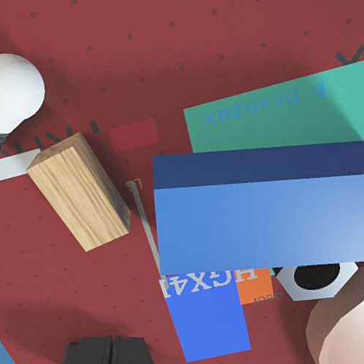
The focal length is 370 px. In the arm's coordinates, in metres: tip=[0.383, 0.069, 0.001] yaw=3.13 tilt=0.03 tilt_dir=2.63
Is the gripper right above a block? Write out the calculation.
Block: at (81, 192)
Spot straight below the gripper: (126, 204)
Gap right in the image ≈ -0.017 m
Gap up in the image ≈ 0.015 m
Image right, in the arm's axes = (cos(yaw), sin(yaw)) = (cos(3.13), sin(3.13)) = (-1.000, 0.012)
Image up, in the arm's axes = (-sin(yaw), cos(yaw)) = (-0.012, -1.000)
Move = gap right × image right + gap up × image up = -0.017 × (-1.000, 0.012) + 0.015 × (-0.012, -1.000) = (0.017, -0.015) m
Goal = tip + move = (0.383, 0.069) + (0.017, -0.015) = (0.400, 0.054) m
Length of the move = √(0.017² + (-0.015)²) = 0.023 m
Lined up (within 0.02 m)? 0.023 ≥ 0.02, so no
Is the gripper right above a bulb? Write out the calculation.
Bulb: at (1, 103)
Spot straight below the gripper: (126, 204)
Gap right in the image ≈ -0.040 m
Gap up in the image ≈ 0.050 m
Image right, in the arm's axes = (cos(yaw), sin(yaw)) = (cos(3.13), sin(3.13)) = (-1.000, 0.012)
Image up, in the arm's axes = (-sin(yaw), cos(yaw)) = (-0.012, -1.000)
Move = gap right × image right + gap up × image up = -0.040 × (-1.000, 0.012) + 0.050 × (-0.012, -1.000) = (0.039, -0.050) m
Goal = tip + move = (0.383, 0.069) + (0.039, -0.050) = (0.422, 0.019) m
Length of the move = √(0.039² + (-0.050)²) = 0.063 m
Lined up (within 0.02 m)? 0.063 ≥ 0.02, so no
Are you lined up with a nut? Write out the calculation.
Nut: at (314, 279)
Spot straight below the gripper: (126, 204)
Gap right in the image ≈ 0.090 m
Gap up in the image ≈ -0.036 m
Image right, in the arm's axes = (cos(yaw), sin(yaw)) = (cos(3.13), sin(3.13)) = (-1.000, 0.012)
Image up, in the arm's axes = (-sin(yaw), cos(yaw)) = (-0.012, -1.000)
Move = gap right × image right + gap up × image up = 0.090 × (-1.000, 0.012) + (-0.036) × (-0.012, -1.000) = (-0.090, 0.037) m
Goal = tip + move = (0.383, 0.069) + (-0.090, 0.037) = (0.293, 0.106) m
Length of the move = √((-0.090)² + 0.037²) = 0.097 m
Lined up (within 0.02 m)? 0.097 ≥ 0.02, so no
